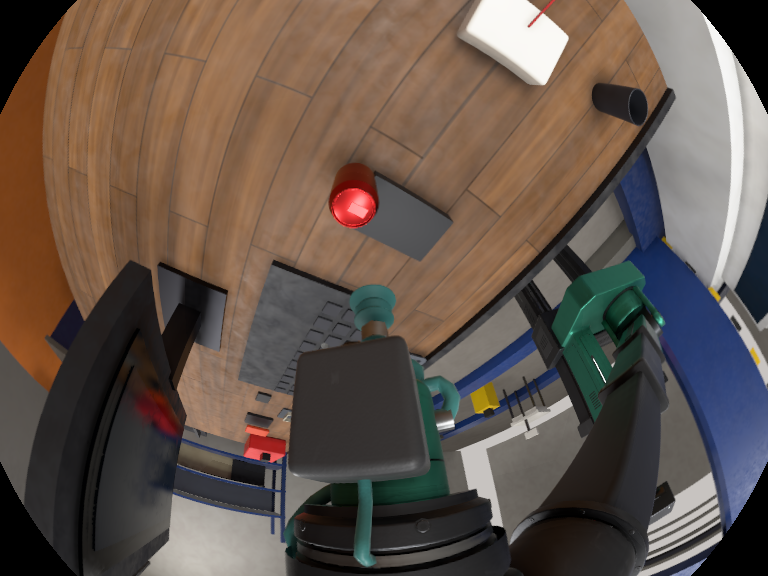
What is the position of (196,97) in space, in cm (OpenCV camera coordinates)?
(-30.1, -30.5, 24.4)

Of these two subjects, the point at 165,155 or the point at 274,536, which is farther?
the point at 274,536

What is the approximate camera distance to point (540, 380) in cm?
332.4

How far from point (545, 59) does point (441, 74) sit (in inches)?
6.63

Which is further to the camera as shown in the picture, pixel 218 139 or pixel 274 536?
pixel 274 536

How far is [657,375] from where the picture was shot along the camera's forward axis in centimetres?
17.8

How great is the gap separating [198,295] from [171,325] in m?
0.107

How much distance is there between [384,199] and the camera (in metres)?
0.388

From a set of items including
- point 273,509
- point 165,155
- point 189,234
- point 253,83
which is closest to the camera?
point 253,83

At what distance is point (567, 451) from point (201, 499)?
925.0cm

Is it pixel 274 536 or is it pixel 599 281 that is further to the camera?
pixel 274 536

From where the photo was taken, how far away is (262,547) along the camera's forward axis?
267.7cm

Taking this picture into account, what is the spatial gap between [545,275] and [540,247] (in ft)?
5.547

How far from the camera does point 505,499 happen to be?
20.031 ft

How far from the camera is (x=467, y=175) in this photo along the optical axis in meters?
0.395

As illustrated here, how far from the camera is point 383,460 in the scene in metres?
0.043

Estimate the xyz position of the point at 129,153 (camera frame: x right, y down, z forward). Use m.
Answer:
(-0.495, -0.262, 0.262)

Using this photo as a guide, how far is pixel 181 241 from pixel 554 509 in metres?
0.654

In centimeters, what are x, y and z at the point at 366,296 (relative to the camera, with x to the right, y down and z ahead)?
(-0.9, 0.4, 12.7)

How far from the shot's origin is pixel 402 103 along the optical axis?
309mm

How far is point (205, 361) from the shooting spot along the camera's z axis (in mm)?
722

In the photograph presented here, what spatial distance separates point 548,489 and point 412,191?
9.677 meters

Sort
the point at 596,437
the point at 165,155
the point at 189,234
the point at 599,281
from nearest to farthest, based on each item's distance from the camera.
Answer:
the point at 596,437
the point at 165,155
the point at 189,234
the point at 599,281
